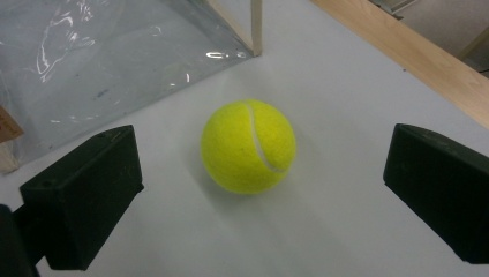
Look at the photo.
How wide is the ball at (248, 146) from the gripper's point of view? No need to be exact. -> 6 centimetres
